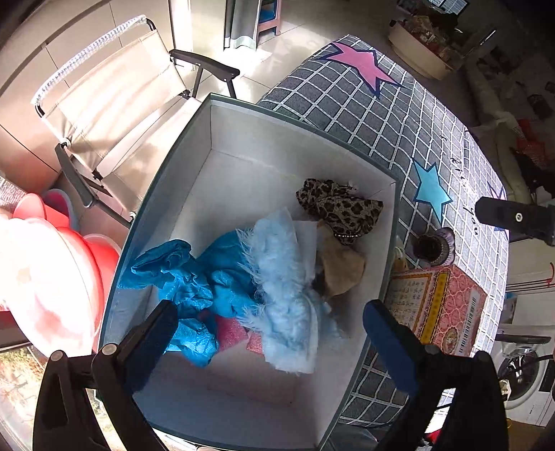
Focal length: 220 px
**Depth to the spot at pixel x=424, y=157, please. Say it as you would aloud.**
Thirty-five centimetres.

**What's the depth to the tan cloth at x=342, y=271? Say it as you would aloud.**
Twenty centimetres.

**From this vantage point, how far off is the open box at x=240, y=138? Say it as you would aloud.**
Twenty-two centimetres.

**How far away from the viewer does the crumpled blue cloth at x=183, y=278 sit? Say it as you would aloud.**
Fifteen centimetres.

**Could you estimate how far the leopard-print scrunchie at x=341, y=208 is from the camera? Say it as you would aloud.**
Nineteen centimetres.

